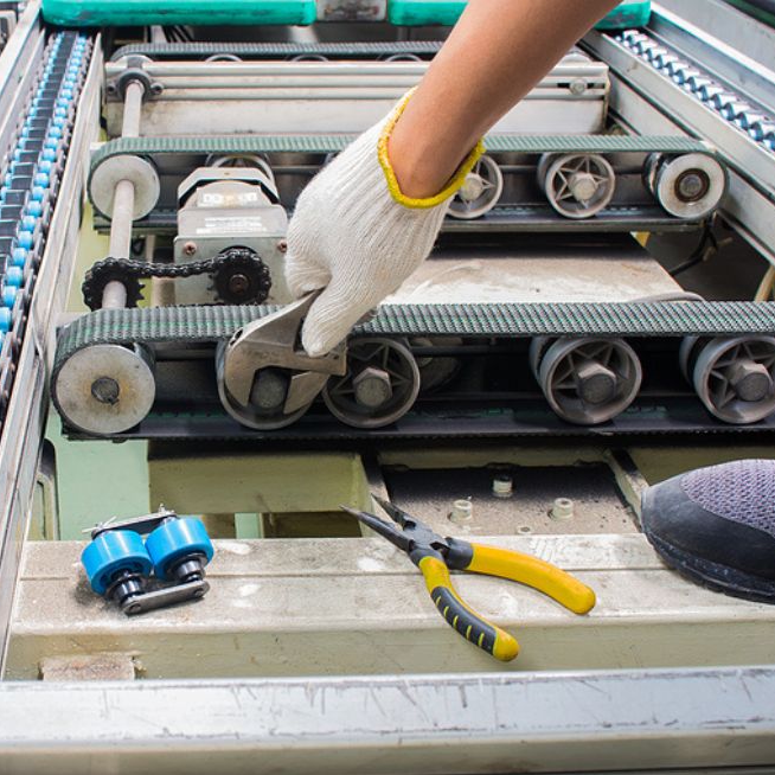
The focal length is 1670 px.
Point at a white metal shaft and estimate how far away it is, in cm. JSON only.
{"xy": [125, 200], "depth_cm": 158.5}
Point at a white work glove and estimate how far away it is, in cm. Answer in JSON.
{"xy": [358, 235], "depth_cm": 100.9}
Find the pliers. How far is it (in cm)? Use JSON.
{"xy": [472, 561], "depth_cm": 107.9}
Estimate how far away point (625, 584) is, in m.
1.082
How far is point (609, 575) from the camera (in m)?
1.091
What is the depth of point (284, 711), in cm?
81.3
